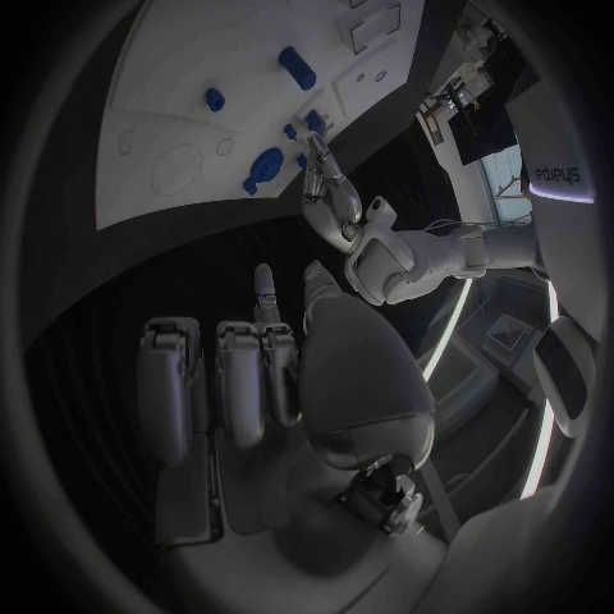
What distance is the spot at pixel (x=418, y=147) from the camera at? Round it. Answer: 1.09m
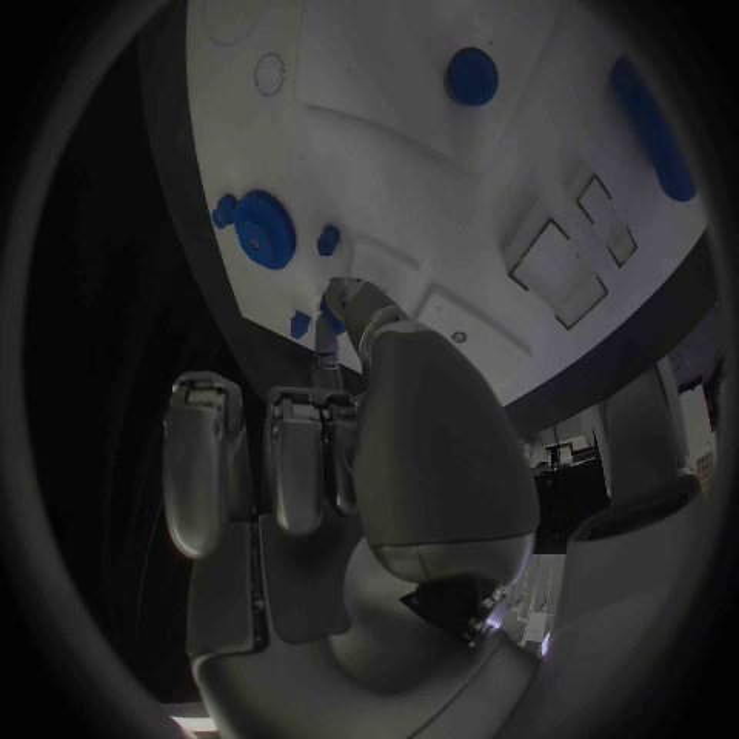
What distance is the spot at pixel (x=541, y=448) from the camera at? Round it. Answer: 0.76m
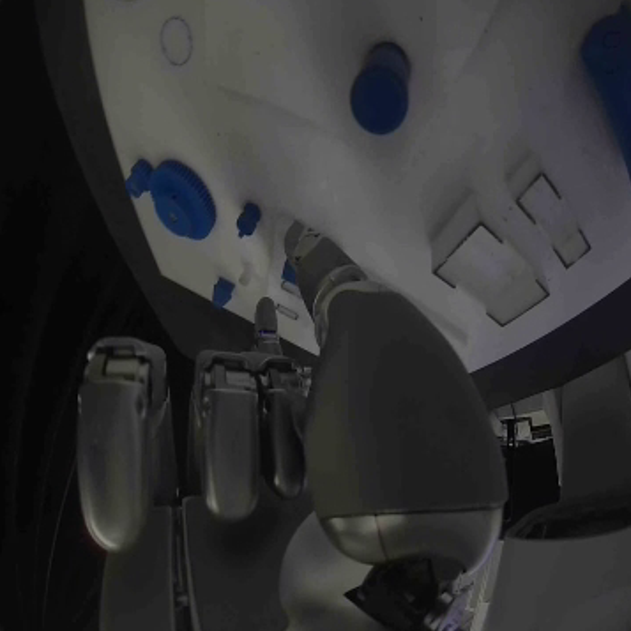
What distance is the spot at pixel (x=158, y=258) from the camera at? Round it. Answer: 0.27m
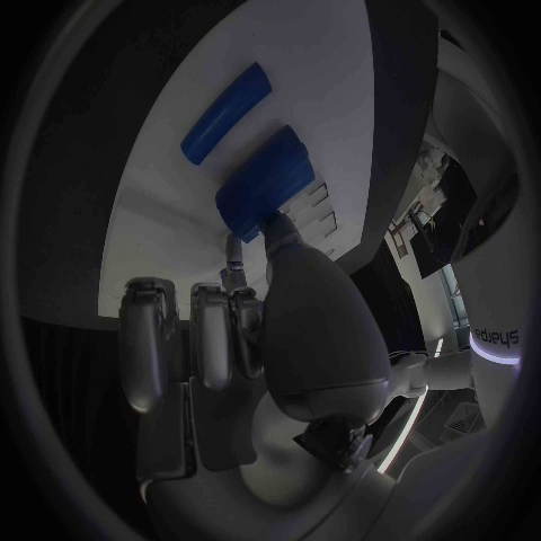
What distance is the spot at pixel (x=212, y=263) from the camera at? Round it. Answer: 0.15m
